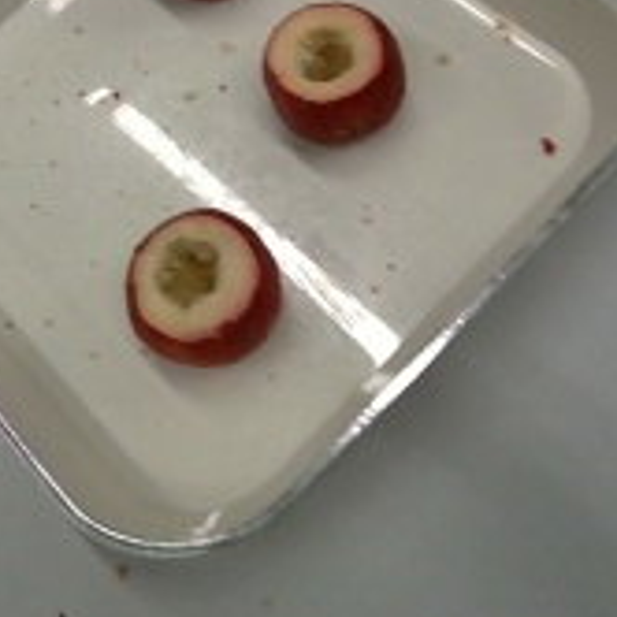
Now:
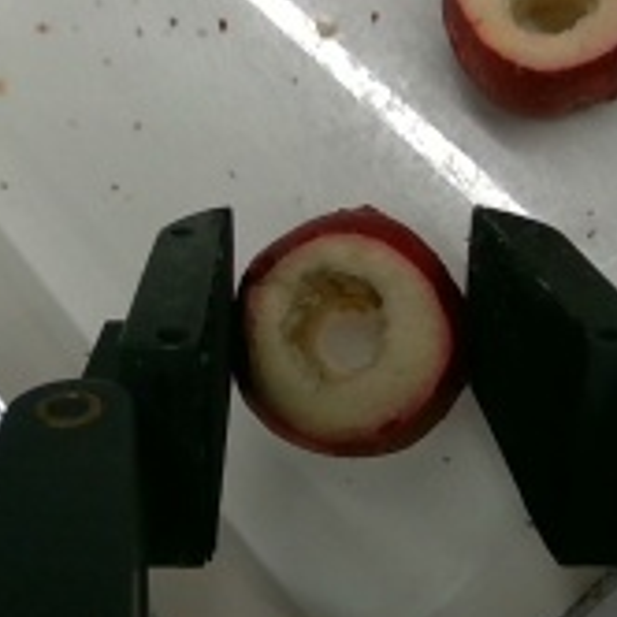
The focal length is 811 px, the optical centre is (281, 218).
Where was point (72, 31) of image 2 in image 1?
[6, 102]
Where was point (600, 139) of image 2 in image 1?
[372, 160]
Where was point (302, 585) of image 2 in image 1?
[165, 475]
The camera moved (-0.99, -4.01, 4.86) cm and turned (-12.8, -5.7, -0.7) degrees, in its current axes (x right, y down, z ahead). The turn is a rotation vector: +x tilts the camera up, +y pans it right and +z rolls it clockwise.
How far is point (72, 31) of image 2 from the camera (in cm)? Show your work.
In image 1: (6, 102)
Lens distortion: small
Without the rotation = (6, 102) rotated by (12.8, 5.7, 0.7) degrees = (83, -89)
Shift in y = -89 - 31 = -120 px
Pixels from centre = -89 - 218 = -307 px
Depth = (focal length * move down - pixels from centre * move ahead) / shift = (811 * (-4.01) - (-307) * 4.86) / (-120) = (-3252.11 - (-1492.02)) / (-120) = -1760.09 / (-120) = 14.7 cm
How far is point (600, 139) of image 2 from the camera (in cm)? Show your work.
In image 1: (372, 160)
Lens distortion: small
Without the rotation = (372, 160) rotated by (12.8, 5.7, 0.7) degrees = (463, -29)
Shift in y = -29 - 139 = -168 px
Pixels from centre = -29 - 218 = -247 px
Depth = (focal length * move down - pixels from centre * move ahead) / shift = (811 * (-4.01) - (-247) * 4.86) / (-168) = (-3252.11 - (-1200.42)) / (-168) = -2051.69 / (-168) = 12.2 cm
